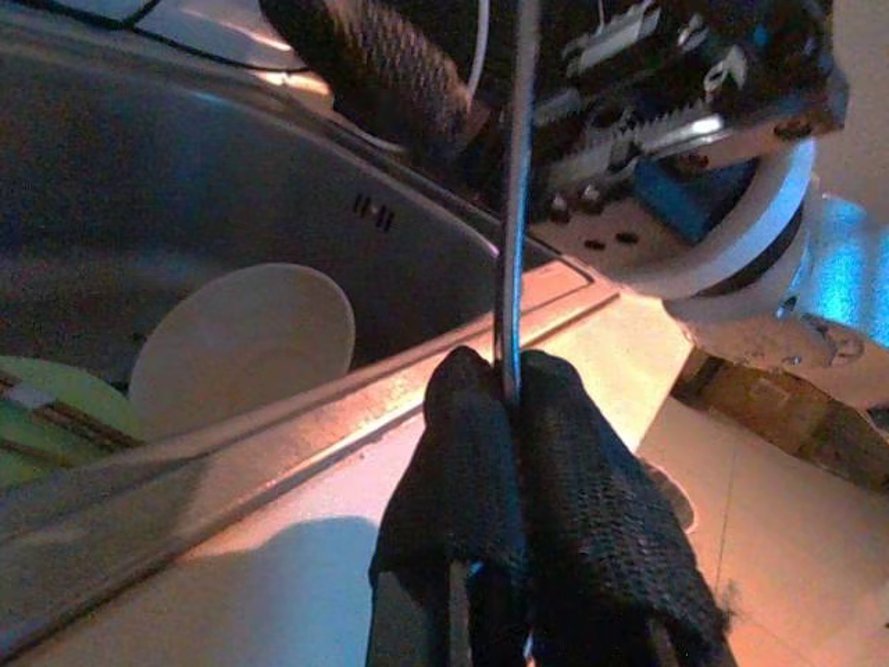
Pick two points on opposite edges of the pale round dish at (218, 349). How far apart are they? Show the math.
Actual size ≈ 16.6 cm
Edges: (130, 382), (349, 302)
Size in pixels = √((349 − 130)² + (382 − 302)²) = 233 px
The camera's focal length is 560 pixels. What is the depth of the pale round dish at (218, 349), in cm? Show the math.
Distance = focal length × actual size ÷ size in pixels = 560 × 16.6 ÷ 233 = 39.9 cm
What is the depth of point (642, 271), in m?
0.15
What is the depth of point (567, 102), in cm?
14.3
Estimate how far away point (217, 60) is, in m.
0.51
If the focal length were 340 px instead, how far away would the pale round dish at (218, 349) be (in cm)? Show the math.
Distance = focal length × actual size ÷ size in pixels = 340 × 16.6 ÷ 233 = 24.2 cm
